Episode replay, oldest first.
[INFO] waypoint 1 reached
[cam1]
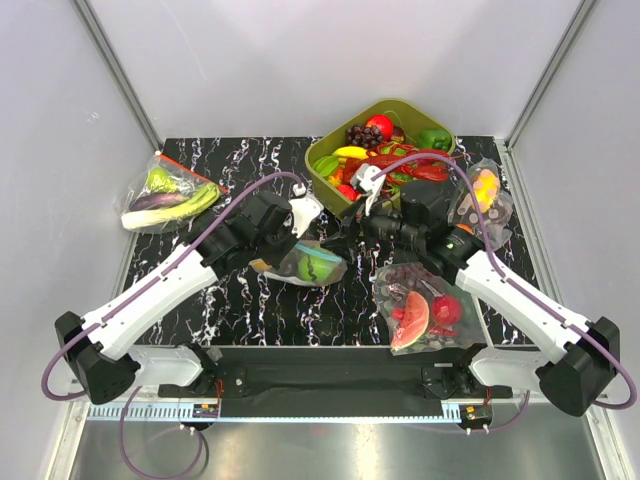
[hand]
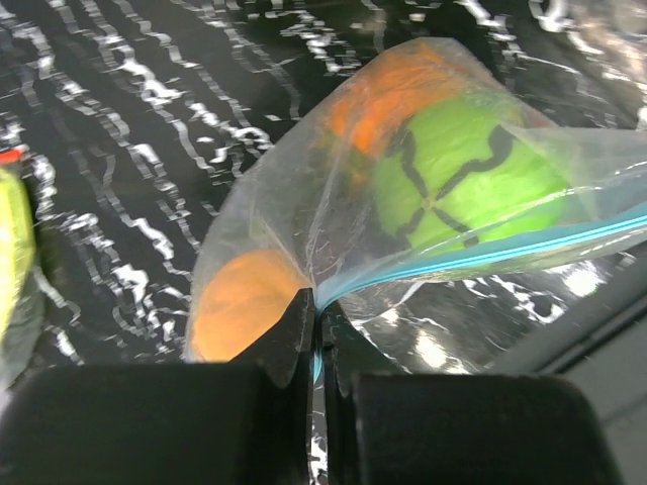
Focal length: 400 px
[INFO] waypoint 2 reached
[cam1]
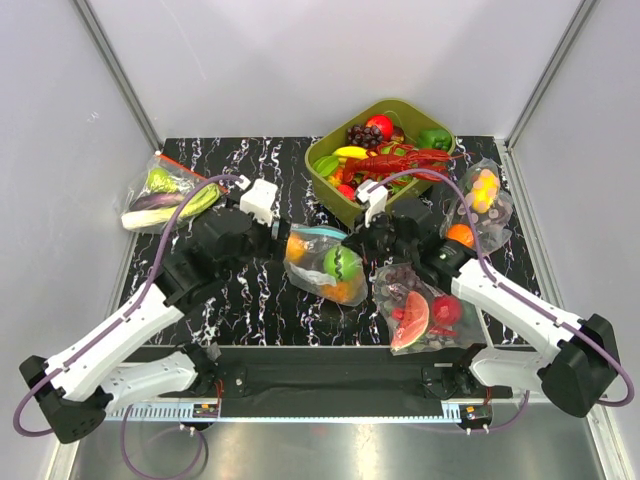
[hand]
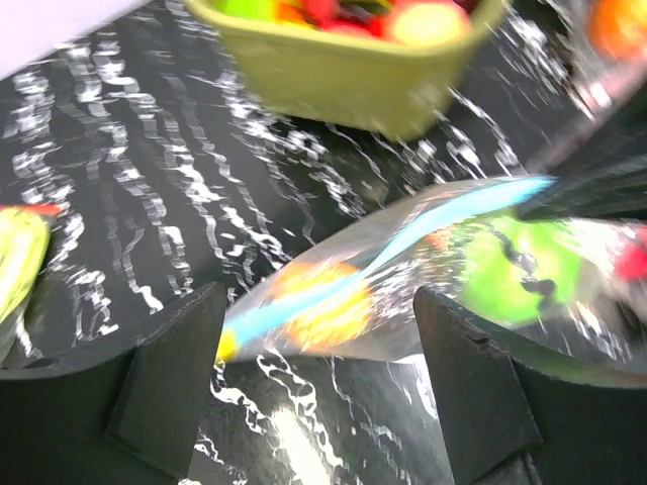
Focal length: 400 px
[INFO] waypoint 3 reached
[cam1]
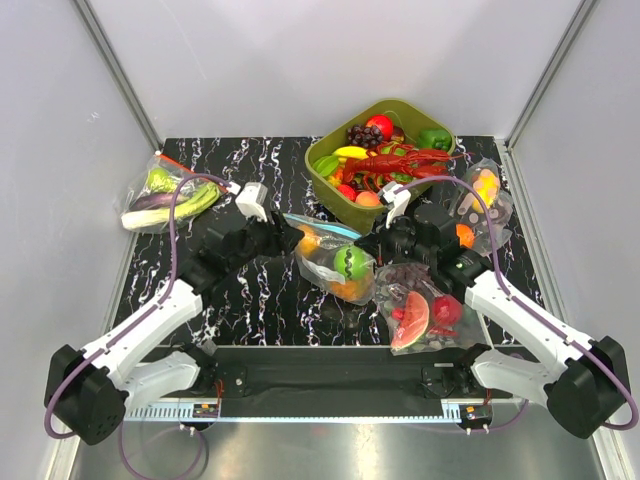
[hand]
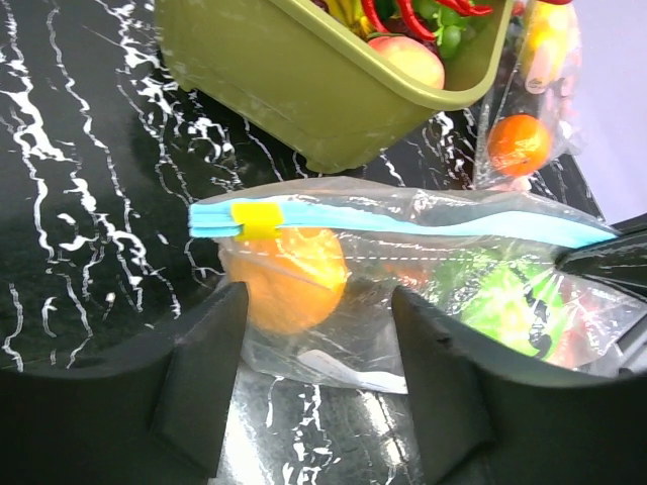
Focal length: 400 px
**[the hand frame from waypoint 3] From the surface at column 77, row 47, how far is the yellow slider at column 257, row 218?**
My estimate is 316 millimeters.

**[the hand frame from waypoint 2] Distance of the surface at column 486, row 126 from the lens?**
454 millimeters.

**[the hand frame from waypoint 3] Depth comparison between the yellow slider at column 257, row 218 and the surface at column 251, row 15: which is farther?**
I'd go with the surface at column 251, row 15.

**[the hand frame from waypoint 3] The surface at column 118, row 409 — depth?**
64 millimeters or so.

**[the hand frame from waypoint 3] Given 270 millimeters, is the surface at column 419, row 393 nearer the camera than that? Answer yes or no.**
yes

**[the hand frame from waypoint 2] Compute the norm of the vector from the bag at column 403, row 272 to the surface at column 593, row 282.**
Straight line: 114 millimeters.

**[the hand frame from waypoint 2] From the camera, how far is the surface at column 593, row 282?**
Roughly 231 millimeters.

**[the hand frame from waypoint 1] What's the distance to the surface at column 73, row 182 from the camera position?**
403 millimeters, roughly.

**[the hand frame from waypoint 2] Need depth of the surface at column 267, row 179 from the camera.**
Depth: 459 millimeters.

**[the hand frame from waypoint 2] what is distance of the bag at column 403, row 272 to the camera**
226 millimeters, roughly.

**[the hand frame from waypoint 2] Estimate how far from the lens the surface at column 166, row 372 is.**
Depth: 95 millimeters.

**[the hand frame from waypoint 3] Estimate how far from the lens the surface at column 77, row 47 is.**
It's about 333 millimeters away.

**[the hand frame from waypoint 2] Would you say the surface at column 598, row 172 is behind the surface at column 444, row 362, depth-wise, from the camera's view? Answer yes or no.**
yes

